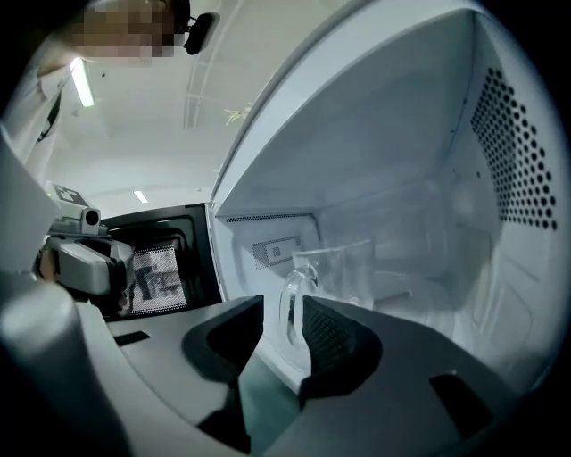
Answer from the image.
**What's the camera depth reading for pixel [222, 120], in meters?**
2.22 metres

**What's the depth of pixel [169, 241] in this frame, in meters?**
0.18 metres

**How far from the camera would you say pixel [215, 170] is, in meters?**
2.35 metres

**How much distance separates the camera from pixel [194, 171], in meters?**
2.12 metres

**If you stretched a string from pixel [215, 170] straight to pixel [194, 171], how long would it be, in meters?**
0.39 metres

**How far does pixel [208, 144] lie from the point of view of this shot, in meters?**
2.23 metres

